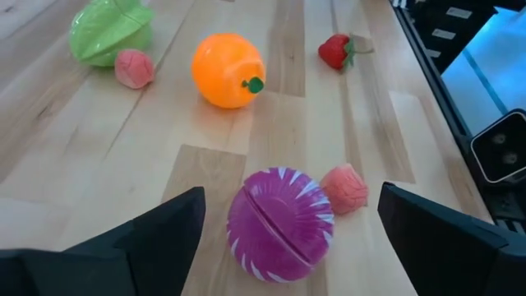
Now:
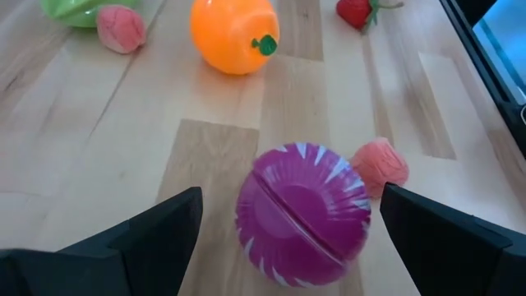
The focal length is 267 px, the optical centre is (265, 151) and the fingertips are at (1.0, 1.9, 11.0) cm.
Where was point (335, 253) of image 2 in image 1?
[303, 255]
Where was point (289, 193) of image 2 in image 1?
[269, 205]
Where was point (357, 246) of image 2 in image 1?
[320, 251]
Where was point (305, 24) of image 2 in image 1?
[290, 65]
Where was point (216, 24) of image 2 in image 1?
[213, 68]
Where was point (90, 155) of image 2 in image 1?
[104, 173]
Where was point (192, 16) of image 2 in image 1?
[193, 62]
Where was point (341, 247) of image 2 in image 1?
[307, 251]
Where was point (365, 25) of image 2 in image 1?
[343, 66]
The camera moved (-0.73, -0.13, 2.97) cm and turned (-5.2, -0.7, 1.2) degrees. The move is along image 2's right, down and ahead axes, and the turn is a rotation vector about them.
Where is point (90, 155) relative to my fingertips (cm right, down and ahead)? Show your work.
Same point in image 1: (104, 173)
Lens distortion: small
With the camera's turn undone = (104, 173) rotated by (5.2, 0.7, -1.2) degrees = (109, 152)
Parallax in x = 109 − 90 = 19 px
Pixels from centre = 109 − 265 = -156 px
Depth = (focal length × move right − pixels from centre × move ahead) / parallax = (267 × (-0.73) − (-156) × 2.97) / 19 = (-194.91 − (-463.32)) / 19 = 268.41 / 19 = 14.1 cm
Right of the camera = (x − centre x) × depth / focal length = (90 − 265) × 14.1 / 267 = -9.2 cm
Down from the camera = (y − centre y) × depth / focal length = (155 − 151) × 14.1 / 267 = 0.2 cm
Offset = (right, down, depth) − fingertips = (-9.2, 0.2, 14.1) − (1.0, 1.9, 11.0) = (-10.2, -1.7, 3.1) cm
Would the fingertips close on that exact spot? no
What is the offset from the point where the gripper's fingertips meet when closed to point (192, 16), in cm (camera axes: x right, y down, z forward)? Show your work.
Same point in image 1: (193, 62)
Lens distortion: small
With the camera's turn undone = (193, 62) rotated by (5.2, 0.7, -1.2) degrees = (192, 36)
Parallax in y = 36 − 16 = 20 px
Pixels from centre = 36 − 151 = -115 px
Depth = (focal length × move down − pixels from centre × move ahead) / parallax = (267 × (-0.13) − (-115) × 2.97) / 20 = (-34.71 − (-341.55)) / 20 = 306.84 / 20 = 15.3 cm
Right of the camera = (x − centre x) × depth / focal length = (192 − 265) × 15.3 / 267 = -4.2 cm
Down from the camera = (y − centre y) × depth / focal length = (16 − 151) × 15.3 / 267 = -7.7 cm
Offset = (right, down, depth) − fingertips = (-4.2, -7.7, 15.3) − (1.0, 1.9, 11.0) = (-5.2, -9.6, 4.3) cm
Would the fingertips close on that exact spot? no
